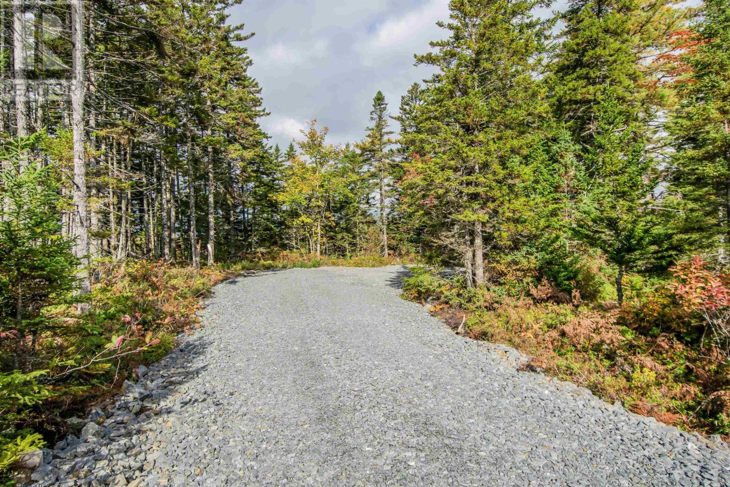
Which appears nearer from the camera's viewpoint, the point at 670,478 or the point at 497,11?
the point at 670,478

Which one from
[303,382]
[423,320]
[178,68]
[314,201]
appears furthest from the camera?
[314,201]

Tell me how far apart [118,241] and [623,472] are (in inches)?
961

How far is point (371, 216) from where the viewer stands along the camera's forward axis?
33406 millimetres

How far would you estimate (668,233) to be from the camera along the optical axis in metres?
7.91

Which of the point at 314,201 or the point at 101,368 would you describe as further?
the point at 314,201

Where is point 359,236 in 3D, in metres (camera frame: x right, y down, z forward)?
(-0.55, -0.76, 32.12)

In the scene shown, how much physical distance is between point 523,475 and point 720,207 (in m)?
8.81

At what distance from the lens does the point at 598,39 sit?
13984 mm

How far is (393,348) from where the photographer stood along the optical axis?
736 centimetres

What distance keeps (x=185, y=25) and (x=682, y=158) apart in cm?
2082

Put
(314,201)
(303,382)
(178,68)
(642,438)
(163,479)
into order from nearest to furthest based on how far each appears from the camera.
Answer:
(163,479) → (642,438) → (303,382) → (178,68) → (314,201)

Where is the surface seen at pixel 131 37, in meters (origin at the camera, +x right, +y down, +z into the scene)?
(-6.10, -5.38, 8.02)

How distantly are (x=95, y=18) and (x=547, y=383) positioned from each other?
13.7 meters

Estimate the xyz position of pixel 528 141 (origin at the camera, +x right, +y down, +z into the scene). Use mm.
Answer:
(5330, -3316, 9992)

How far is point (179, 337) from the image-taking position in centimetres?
783

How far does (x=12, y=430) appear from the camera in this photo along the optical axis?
3127 mm

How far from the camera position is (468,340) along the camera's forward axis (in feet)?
26.1

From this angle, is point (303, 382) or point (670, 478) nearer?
point (670, 478)

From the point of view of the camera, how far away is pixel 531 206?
1001cm

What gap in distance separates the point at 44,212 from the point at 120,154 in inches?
808

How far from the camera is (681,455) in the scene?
3881 mm

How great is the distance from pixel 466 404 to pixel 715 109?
30.0 feet
